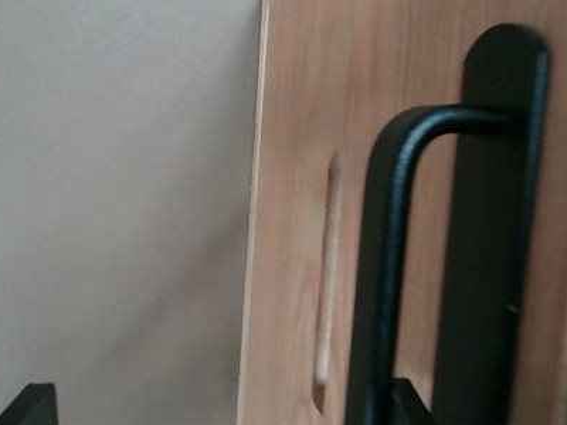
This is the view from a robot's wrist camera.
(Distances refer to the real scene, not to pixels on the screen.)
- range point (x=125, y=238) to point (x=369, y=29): 224 mm
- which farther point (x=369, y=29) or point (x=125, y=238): point (x=125, y=238)
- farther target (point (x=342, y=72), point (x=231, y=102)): point (x=231, y=102)
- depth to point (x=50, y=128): 340 mm
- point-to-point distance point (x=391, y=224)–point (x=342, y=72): 125 mm
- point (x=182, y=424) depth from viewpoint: 397 mm
